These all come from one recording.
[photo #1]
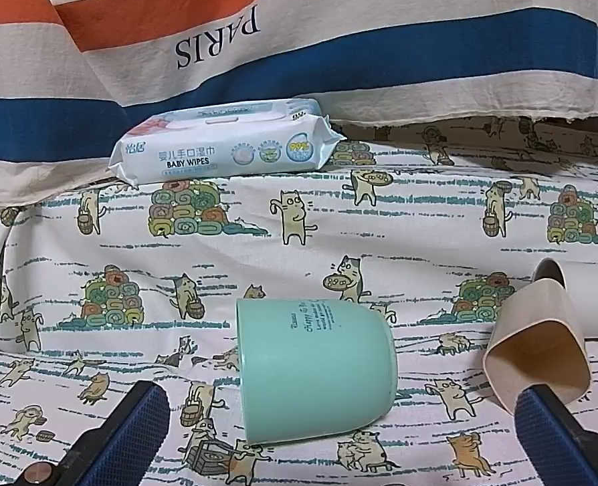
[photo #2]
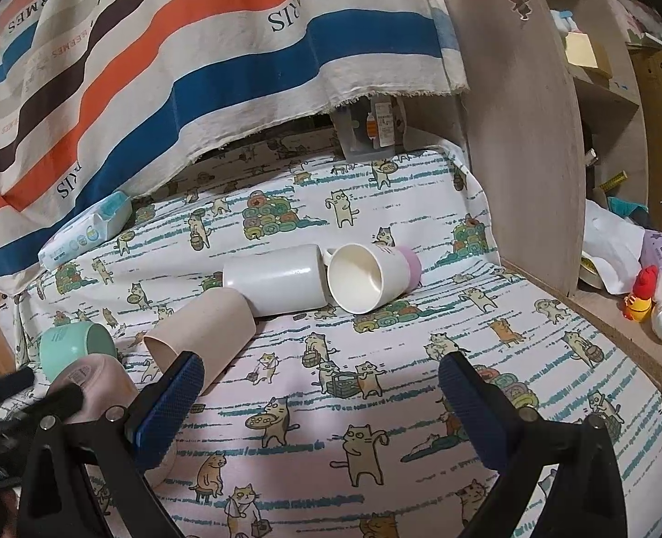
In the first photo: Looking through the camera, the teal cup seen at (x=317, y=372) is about 211 millimeters away.
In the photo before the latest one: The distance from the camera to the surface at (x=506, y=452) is 208 millimeters.
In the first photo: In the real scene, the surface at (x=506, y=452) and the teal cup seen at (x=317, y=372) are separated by 133 millimeters, point to point.
